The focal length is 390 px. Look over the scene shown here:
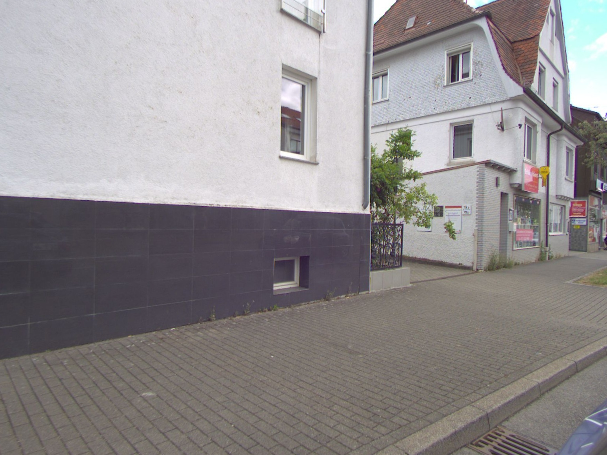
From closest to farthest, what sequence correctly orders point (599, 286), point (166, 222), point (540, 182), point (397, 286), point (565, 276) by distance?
point (166, 222) → point (397, 286) → point (599, 286) → point (565, 276) → point (540, 182)

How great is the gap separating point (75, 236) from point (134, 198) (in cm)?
76

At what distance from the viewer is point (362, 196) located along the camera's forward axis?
7.74 m

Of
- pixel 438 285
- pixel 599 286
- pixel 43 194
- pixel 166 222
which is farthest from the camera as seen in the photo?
pixel 599 286

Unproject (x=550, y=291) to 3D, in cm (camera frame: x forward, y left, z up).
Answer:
(920, -564, -142)

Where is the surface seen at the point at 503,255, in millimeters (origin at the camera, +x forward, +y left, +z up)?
(13979, -6971, -944)

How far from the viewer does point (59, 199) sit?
3.85m

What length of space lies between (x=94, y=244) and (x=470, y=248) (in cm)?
1193

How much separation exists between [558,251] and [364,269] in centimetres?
1682

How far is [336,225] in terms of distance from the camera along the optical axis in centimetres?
711

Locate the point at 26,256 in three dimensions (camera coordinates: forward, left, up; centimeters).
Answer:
(365, 268, -27)

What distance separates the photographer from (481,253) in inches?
506

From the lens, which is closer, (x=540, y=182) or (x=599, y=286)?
(x=599, y=286)

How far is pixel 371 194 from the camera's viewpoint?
26.0 feet

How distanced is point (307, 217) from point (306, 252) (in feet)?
1.88

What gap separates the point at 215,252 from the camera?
17.1 feet

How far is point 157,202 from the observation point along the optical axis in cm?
461

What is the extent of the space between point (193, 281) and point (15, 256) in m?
1.95

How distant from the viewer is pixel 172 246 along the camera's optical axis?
4.79 meters

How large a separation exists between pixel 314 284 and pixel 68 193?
4.04m

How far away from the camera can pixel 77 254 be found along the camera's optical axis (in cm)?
400

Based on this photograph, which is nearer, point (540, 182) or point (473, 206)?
point (473, 206)

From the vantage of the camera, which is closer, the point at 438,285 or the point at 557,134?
the point at 438,285
